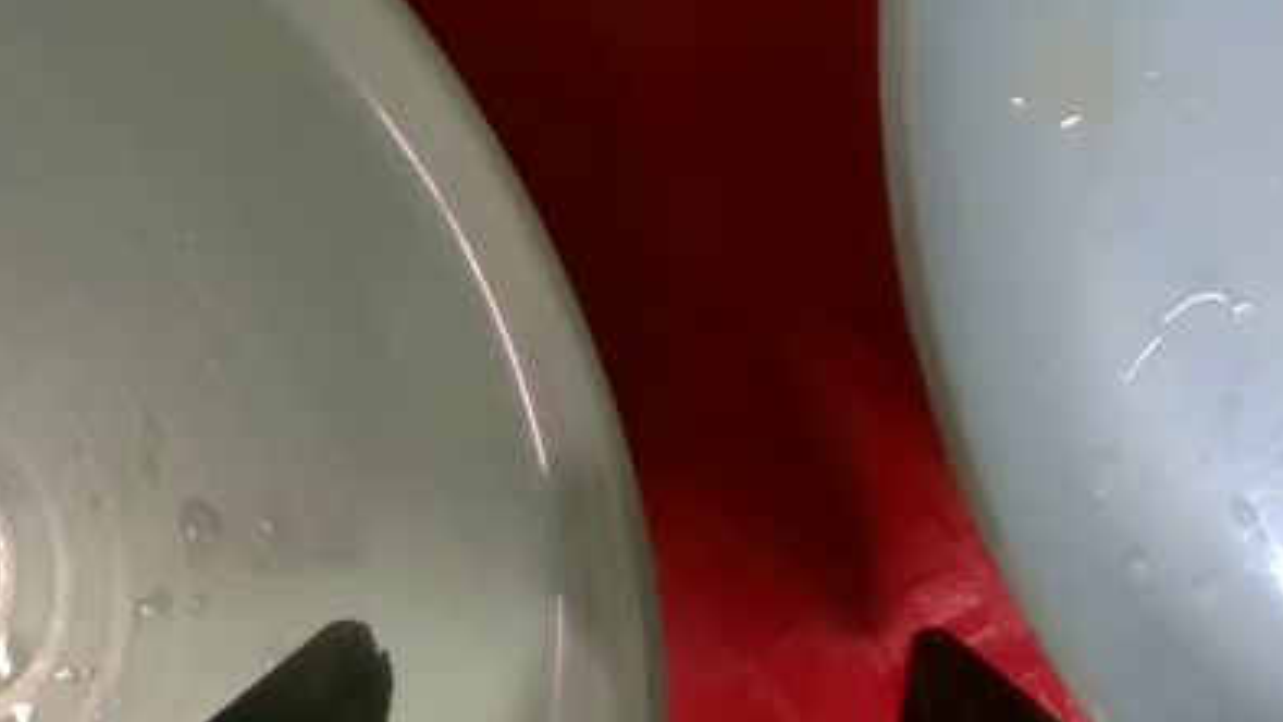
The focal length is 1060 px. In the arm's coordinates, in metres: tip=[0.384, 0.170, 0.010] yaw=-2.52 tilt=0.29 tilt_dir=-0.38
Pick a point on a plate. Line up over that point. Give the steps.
Plate: pixel (93, 364)
Going straight down, the gripper lands at: (652, 610)
Offset right in the image ≈ -0.060 m
Offset up in the image ≈ 0.023 m
Image right, in the arm's axes = (cos(yaw), sin(yaw)) = (cos(-2.52), sin(-2.52)) = (-0.813, -0.582)
Image up, in the arm's axes = (-sin(yaw), cos(yaw)) = (0.582, -0.813)
Move = offset right · image right + offset up · image up = -0.060 · (-0.813, -0.582) + 0.023 · (0.582, -0.813) = (0.062, 0.016) m
New position = tip + move = (0.384, 0.170) + (0.062, 0.016) = (0.446, 0.186) m
Distance to move = √(0.062² + 0.016²) = 0.064 m
Lined up already (within 0.02 m)? 0.064 ≥ 0.02, so no
